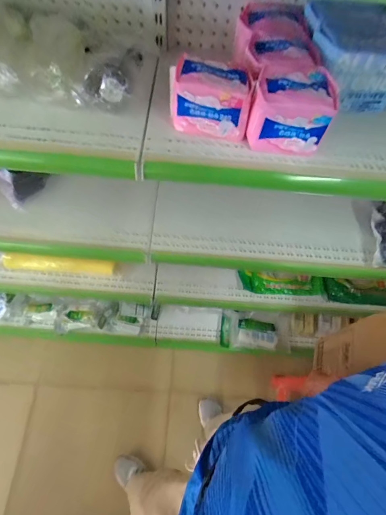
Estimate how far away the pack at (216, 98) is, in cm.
51.6
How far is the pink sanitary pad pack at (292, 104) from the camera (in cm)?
51.3
